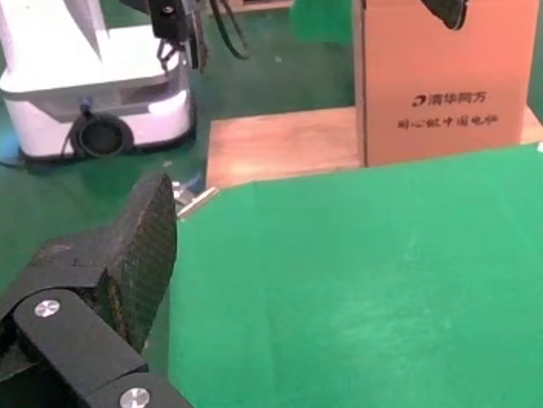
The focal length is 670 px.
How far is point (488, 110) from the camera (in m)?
1.552
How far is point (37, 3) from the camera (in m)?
1.935
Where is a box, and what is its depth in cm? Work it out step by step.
Location: (443, 79)
Endpoints: (356, 37), (534, 31)
Size in pixels = sqrt((534 - 356)^2 + (37 - 31)^2) = 178 px
Physical size ≈ 38.5 cm
Distance = focal length * physical size / size in pixels = 670 * 38.5 / 178 = 144.9 cm
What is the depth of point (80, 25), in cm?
200.9
